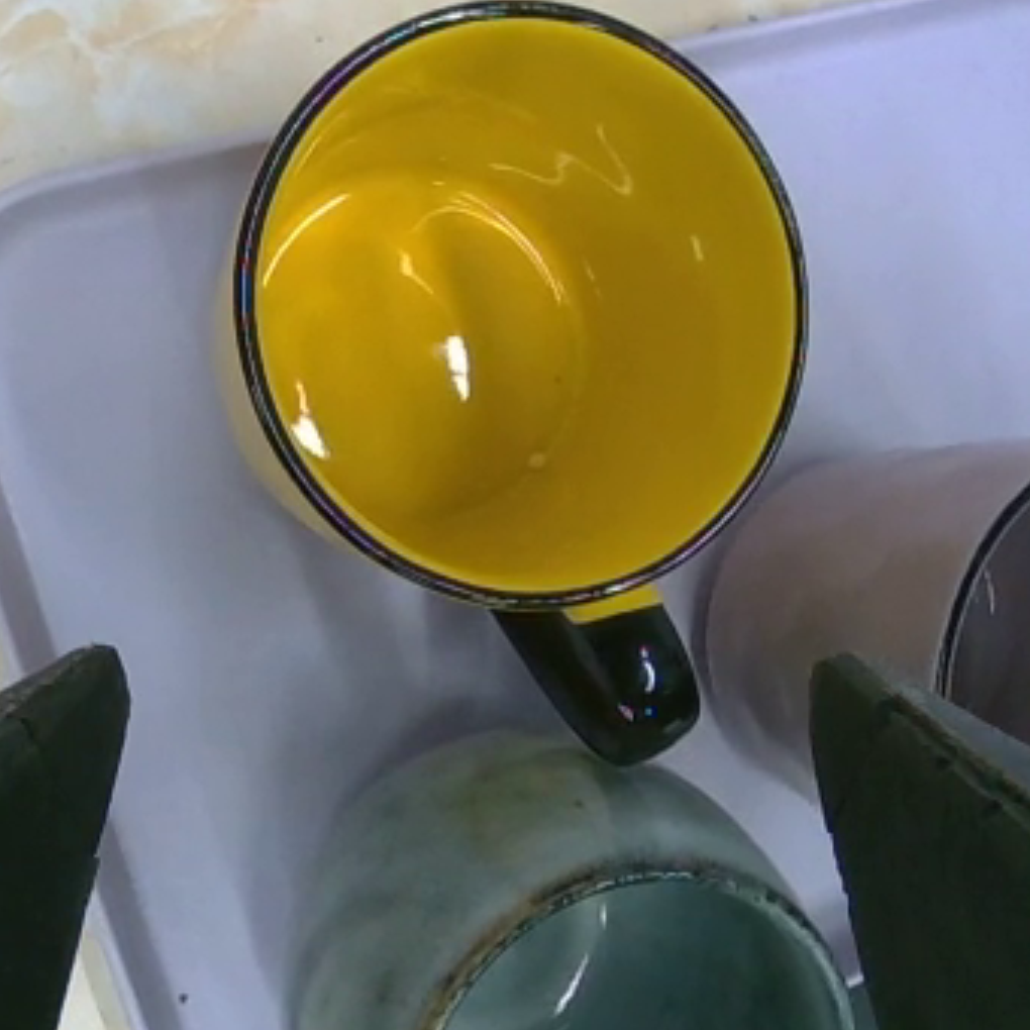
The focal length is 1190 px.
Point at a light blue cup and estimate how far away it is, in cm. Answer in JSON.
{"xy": [571, 1016], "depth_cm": 25.4}
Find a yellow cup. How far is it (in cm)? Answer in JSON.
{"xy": [522, 301], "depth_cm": 25.1}
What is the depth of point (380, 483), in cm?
24.6
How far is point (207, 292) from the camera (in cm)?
23.9
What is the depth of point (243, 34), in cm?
24.2
